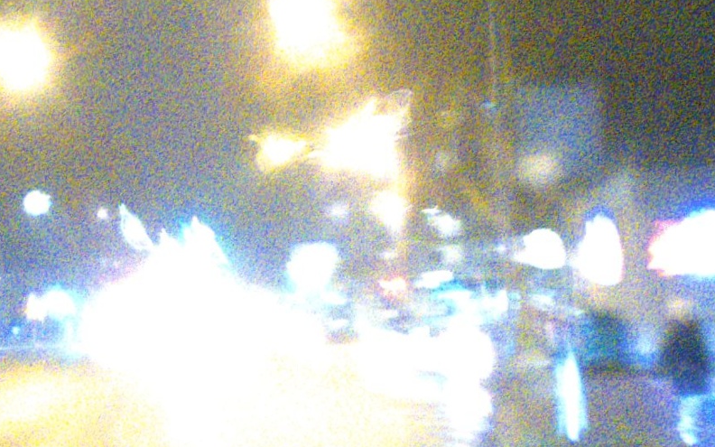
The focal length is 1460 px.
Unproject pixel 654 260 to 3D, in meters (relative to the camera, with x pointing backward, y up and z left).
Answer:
(-33.48, -0.81, -6.76)

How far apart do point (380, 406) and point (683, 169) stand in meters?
9.67

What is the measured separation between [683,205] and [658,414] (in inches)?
708

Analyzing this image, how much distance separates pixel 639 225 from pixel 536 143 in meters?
17.3

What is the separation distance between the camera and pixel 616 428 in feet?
54.3

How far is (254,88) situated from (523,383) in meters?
21.5

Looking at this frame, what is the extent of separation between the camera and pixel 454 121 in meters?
43.9

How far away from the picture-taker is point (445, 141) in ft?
144

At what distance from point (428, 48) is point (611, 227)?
7.53 meters

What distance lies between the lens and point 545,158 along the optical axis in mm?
16949

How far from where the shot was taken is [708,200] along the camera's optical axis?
33.5 m

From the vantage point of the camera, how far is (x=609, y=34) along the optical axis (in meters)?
38.5

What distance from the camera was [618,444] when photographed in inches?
613

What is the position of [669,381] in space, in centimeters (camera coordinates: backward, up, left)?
(-1605, -166, -342)

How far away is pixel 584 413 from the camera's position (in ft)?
55.2

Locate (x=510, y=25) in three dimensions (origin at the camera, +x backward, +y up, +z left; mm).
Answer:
(-45484, 5782, -4705)

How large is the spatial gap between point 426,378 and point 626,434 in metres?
23.0

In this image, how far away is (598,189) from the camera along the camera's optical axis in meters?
16.7
